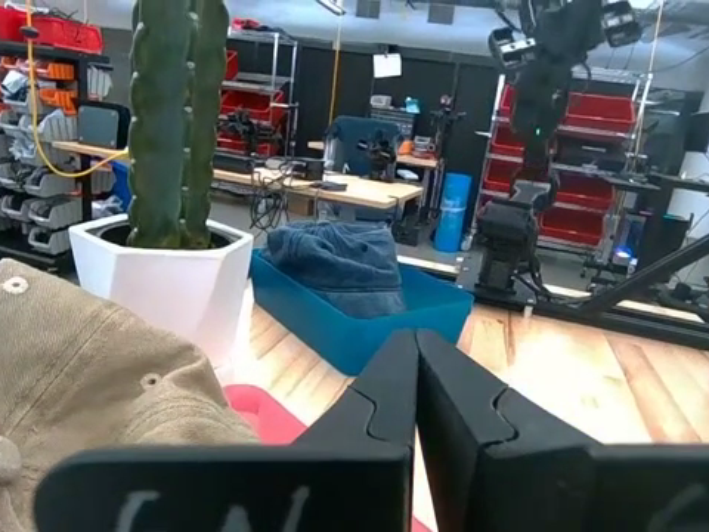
Operator: Please tell me the depth of the surface at x=312, y=340 as seen from the camera.
Robot: About 0.54 meters.
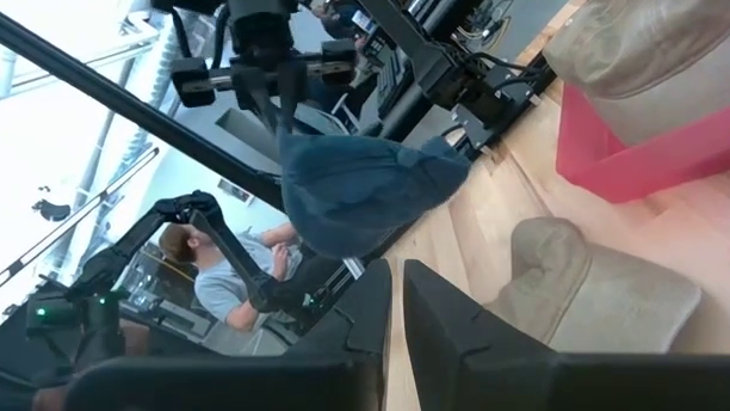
Operator: Please tell me the depth of the surface at x=713, y=169 as seen from the camera.
Robot: About 0.32 meters.
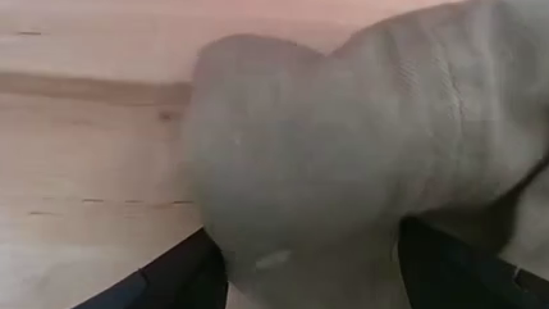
Operator: Please tell me the depth of the surface at x=204, y=137 as seen from the camera.
Robot: About 0.09 meters.
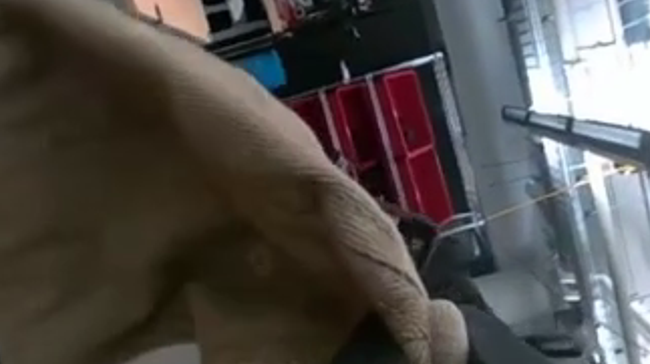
Operator: Please tell me the depth of the surface at x=294, y=91 as seen from the camera.
Robot: About 4.86 meters.
